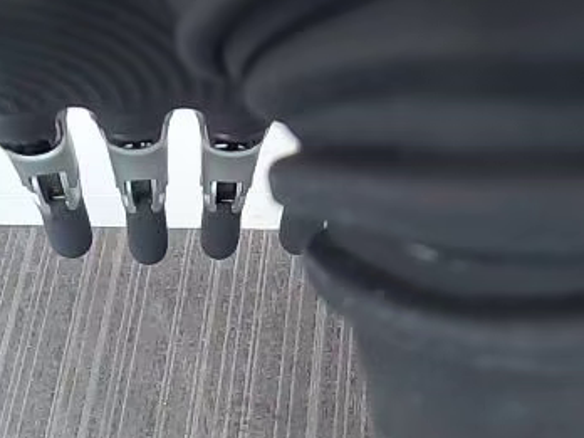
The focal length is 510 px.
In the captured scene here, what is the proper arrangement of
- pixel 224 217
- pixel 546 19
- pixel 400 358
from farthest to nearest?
pixel 224 217 → pixel 400 358 → pixel 546 19

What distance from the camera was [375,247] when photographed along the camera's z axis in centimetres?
7.4

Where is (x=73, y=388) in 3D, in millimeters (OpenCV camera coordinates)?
(-317, 246, 680)

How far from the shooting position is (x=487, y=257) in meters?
0.065

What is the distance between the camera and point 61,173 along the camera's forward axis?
0.140m

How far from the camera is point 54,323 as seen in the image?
2.385ft

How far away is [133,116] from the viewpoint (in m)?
0.105

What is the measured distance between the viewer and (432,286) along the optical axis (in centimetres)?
7.0

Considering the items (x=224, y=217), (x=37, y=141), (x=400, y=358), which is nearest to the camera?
(x=400, y=358)

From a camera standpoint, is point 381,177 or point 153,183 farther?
point 153,183

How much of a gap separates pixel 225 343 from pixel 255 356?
0.156ft

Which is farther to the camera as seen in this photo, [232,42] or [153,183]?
[153,183]

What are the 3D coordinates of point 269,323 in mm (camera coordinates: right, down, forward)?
(-31, 148, 711)

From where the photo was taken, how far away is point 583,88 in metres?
0.055

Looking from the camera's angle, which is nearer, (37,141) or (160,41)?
(160,41)

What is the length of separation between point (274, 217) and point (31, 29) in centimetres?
67.0

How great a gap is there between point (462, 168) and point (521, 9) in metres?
0.016

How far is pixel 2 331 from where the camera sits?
72.5cm

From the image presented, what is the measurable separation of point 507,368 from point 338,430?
2.061 feet

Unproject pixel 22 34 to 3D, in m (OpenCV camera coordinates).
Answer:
(-0.042, -0.029, 0.079)

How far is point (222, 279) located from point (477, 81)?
70.6cm

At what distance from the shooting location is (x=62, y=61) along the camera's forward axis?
8.6cm

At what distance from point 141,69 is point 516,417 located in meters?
0.079
